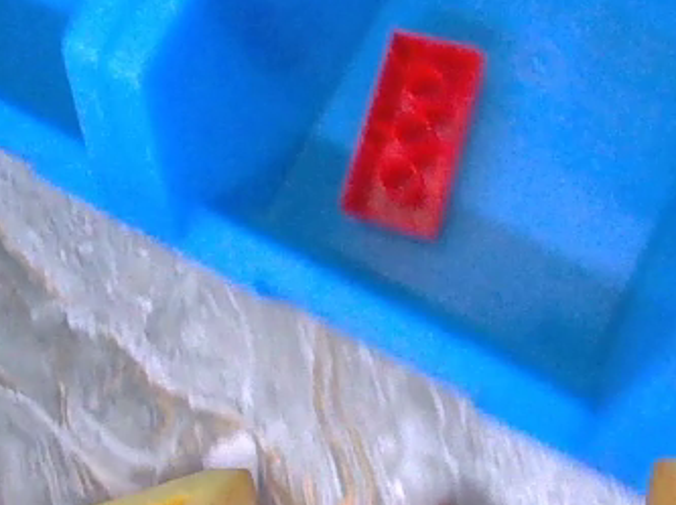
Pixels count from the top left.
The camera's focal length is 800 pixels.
Determine whether the red lego located at [427, 92] is wider than 20mm. Yes.
If I'm looking through this camera, how far away is the red lego located at [427, 92]? Answer in millimetres. Number only. 269
How much length does the red lego located at [427, 92] have? Answer in millimetres. Number only. 65
